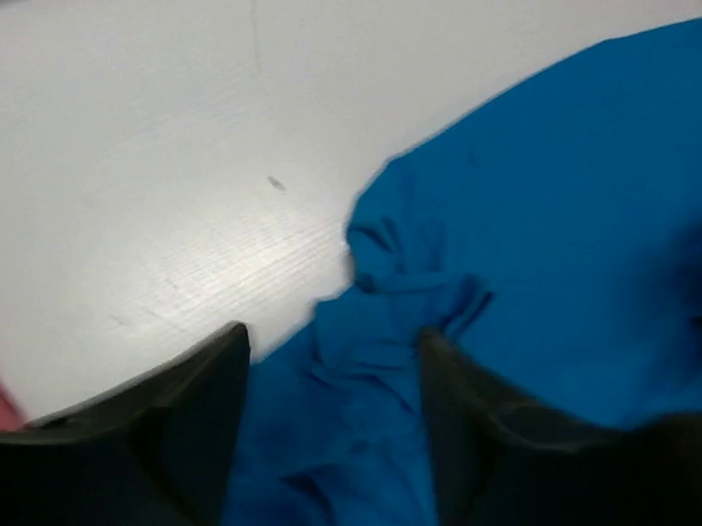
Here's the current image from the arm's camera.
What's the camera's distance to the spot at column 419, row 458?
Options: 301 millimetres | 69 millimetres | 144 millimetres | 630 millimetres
301 millimetres

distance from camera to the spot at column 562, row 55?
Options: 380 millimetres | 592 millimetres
380 millimetres

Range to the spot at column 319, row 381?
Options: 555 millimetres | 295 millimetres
295 millimetres

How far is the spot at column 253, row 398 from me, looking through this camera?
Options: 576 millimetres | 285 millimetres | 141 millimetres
285 millimetres

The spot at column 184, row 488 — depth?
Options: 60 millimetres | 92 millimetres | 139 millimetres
92 millimetres

